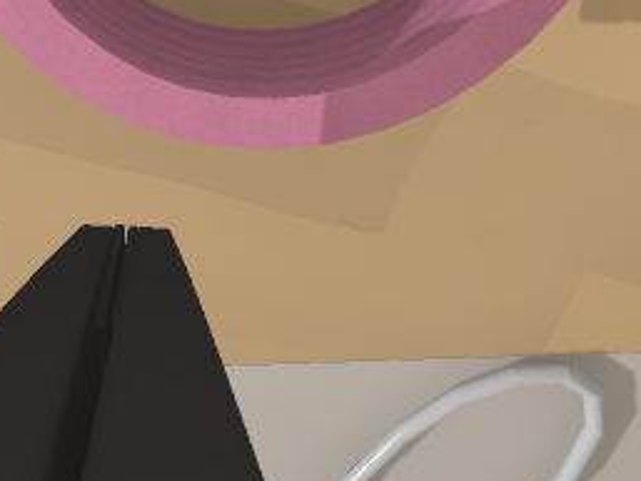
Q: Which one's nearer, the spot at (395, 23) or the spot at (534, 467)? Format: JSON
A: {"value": "spot at (395, 23)"}
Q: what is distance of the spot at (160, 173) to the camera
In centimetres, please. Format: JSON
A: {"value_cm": 16.5}
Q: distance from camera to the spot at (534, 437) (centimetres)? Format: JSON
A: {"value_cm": 22.1}
